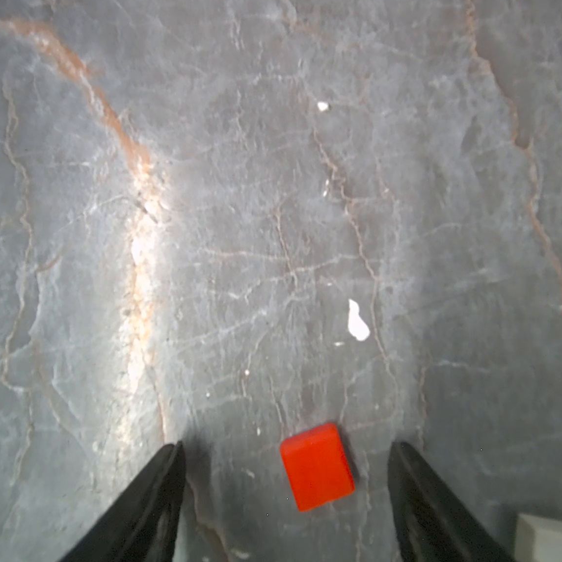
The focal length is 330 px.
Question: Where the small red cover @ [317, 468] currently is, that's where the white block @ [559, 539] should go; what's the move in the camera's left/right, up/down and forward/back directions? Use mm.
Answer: left: 65, then up: 17, then forward: 2

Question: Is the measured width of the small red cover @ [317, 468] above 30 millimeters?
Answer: no

